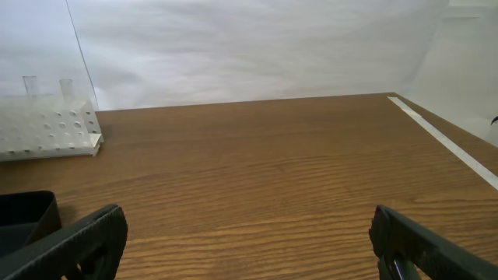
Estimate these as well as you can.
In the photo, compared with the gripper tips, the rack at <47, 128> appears higher.
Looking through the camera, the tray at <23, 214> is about 299 mm away.
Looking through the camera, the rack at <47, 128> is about 400 mm away.
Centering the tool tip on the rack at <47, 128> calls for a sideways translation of 339 mm to the left.
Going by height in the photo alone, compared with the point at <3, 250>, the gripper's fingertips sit higher.
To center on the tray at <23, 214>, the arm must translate left.
